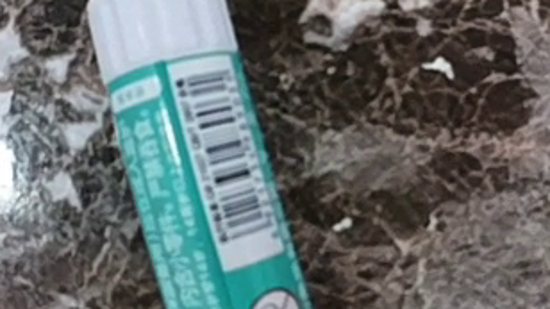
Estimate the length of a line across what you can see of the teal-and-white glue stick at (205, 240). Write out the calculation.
Physical span ≈ 2.2 cm
Edges: (150, 257), (284, 218)
Span in the image = √((284 - 150)² + (257 - 218)²) = 140 px
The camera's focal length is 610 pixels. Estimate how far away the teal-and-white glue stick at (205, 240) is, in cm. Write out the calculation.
Distance = focal length × physical span / span in the image = 610 × 2.2 / 140 = 9.6 cm
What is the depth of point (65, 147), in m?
0.11
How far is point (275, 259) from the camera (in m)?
0.09
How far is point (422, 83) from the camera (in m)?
0.12
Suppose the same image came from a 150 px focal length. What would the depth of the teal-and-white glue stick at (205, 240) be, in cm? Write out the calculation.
Distance = focal length × physical span / span in the image = 150 × 2.2 / 140 = 2.4 cm
